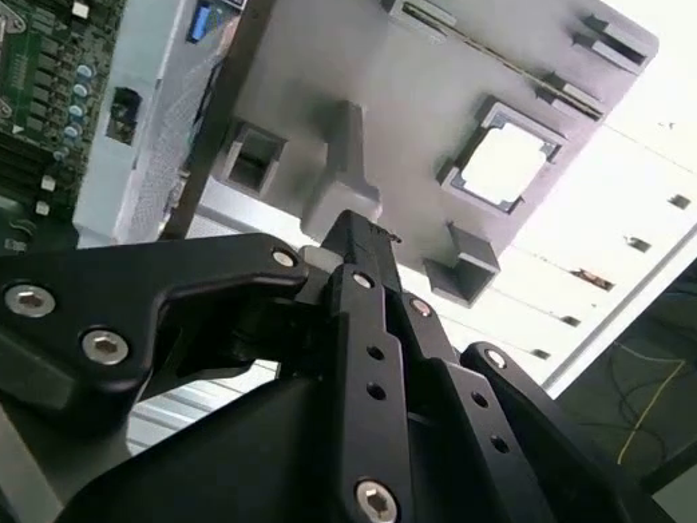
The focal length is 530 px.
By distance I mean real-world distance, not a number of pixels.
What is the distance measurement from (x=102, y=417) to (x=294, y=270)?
51 millimetres

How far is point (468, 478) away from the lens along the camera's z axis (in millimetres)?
79

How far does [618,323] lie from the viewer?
440mm

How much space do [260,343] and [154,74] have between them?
0.113 m

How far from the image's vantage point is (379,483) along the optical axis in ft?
0.215

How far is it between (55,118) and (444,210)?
0.877ft

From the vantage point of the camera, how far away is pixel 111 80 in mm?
175

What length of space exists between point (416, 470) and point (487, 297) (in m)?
0.360

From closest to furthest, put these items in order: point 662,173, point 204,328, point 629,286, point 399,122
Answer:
point 204,328
point 399,122
point 662,173
point 629,286

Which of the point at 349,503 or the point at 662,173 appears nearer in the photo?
the point at 349,503

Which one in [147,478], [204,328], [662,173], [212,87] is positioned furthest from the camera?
[662,173]

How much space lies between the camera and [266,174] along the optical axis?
1.074 feet

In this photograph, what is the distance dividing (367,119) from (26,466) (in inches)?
12.24

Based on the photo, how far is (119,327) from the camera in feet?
0.240

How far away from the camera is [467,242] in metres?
0.372

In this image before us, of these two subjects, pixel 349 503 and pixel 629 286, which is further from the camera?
pixel 629 286

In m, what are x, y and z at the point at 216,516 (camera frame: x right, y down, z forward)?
(-0.015, 0.029, 0.059)

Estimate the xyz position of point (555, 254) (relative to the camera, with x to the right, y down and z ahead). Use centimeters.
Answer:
(15.6, -0.5, 40.7)

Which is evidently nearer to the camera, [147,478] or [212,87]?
[147,478]

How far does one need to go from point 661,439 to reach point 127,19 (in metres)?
1.959

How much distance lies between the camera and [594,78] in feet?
1.092

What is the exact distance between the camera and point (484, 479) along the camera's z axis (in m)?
0.076

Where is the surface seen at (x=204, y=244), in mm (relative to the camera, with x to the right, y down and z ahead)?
(-28, -3, 102)
